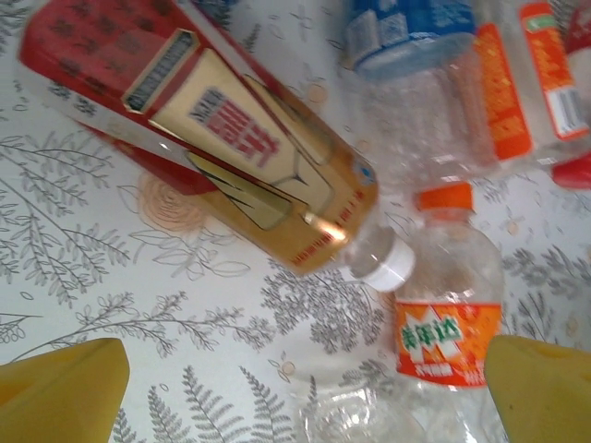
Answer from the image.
The range from the camera to the orange-labelled bottle at pixel (450, 314) is 18.5 centimetres.
The range from the camera to the surface at (323, 185) is 14.5 centimetres.
The range from the camera to the red-gold label at pixel (231, 148) is 13.3 centimetres.
The range from the camera to the surface at (546, 317) is 27.2 centimetres.
The range from the camera to the surface at (292, 134) is 14.1 centimetres.
The range from the camera to the surface at (333, 305) is 21.7 centimetres.
The distance between the lens and the surface at (159, 173) is 13.9 centimetres.
